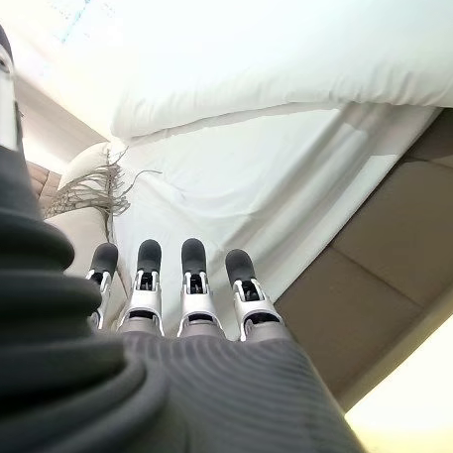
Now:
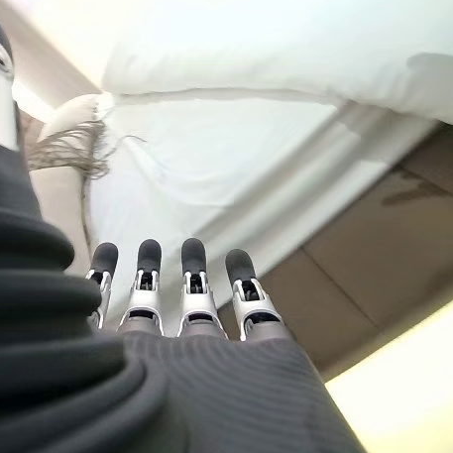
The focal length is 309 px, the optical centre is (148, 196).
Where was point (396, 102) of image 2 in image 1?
[396, 95]
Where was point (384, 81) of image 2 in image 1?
[377, 80]
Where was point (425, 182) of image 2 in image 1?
[438, 166]
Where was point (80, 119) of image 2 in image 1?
[95, 165]
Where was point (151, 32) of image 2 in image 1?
[154, 78]
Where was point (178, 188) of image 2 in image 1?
[202, 206]
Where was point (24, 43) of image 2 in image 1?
[36, 108]
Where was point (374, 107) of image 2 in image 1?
[374, 104]
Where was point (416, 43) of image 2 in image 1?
[399, 43]
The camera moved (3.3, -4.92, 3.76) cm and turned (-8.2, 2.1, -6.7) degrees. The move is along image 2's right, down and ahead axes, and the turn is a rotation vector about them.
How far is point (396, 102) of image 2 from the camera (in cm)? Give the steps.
Match in image 1: (396, 95)
Lens distortion: too large to triangulate
Depth ~ 44.7 cm
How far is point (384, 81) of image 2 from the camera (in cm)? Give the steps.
Match in image 1: (377, 80)
Lens distortion: too large to triangulate
Depth ~ 44.4 cm
